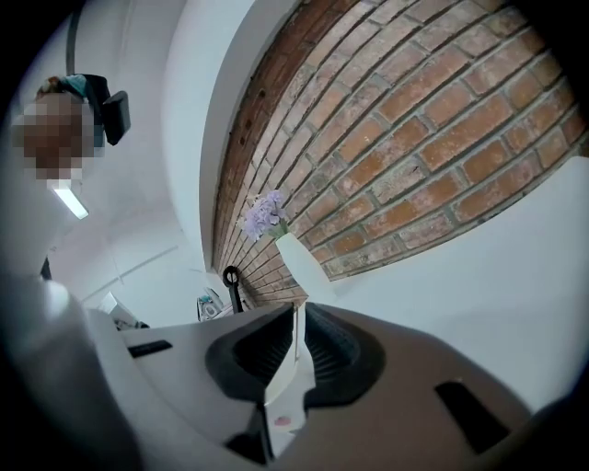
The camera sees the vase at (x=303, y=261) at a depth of 34.0 cm.
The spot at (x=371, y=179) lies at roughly 27.2 cm from the camera.
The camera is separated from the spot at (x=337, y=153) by 29.3 cm.
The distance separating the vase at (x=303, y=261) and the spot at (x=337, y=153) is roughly 27.6 cm.
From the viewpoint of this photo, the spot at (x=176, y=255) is 205.5 cm away.
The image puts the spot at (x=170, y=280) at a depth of 183.3 cm.
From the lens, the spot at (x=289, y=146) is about 36.5 cm away.
